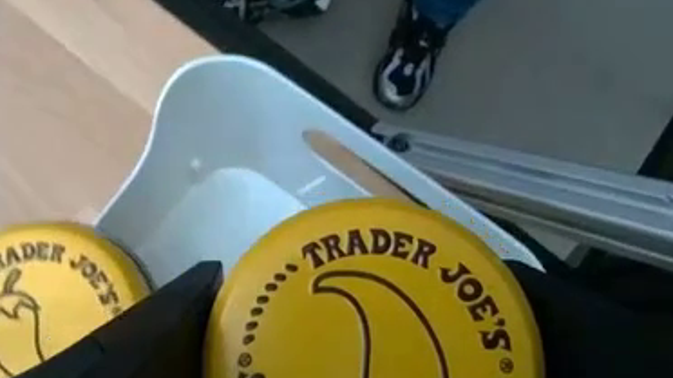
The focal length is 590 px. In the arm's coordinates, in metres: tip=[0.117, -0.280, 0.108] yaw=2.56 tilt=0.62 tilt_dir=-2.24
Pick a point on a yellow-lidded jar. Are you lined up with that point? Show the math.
Yellow-lidded jar: pixel (373, 355)
Spot straight below the gripper: (355, 296)
Gap right in the picture ≈ -0.001 m
Gap up in the picture ≈ -0.011 m
Picture right, in the arm's axes = (cos(yaw), sin(yaw)) = (cos(2.56), sin(2.56)) = (-0.836, 0.549)
Picture up, in the arm's axes = (-sin(yaw), cos(yaw)) = (-0.549, -0.836)
Move = gap right · picture right + gap up · picture up = -0.001 · (-0.836, 0.549) + (-0.011) · (-0.549, -0.836) = (0.007, 0.009) m
Target = tip + move = (0.117, -0.280) + (0.007, 0.009) = (0.124, -0.271) m
Distance to move = √(0.007² + 0.009²) = 0.011 m
Lined up (within 0.02 m)? 0.011 < 0.02, so yes
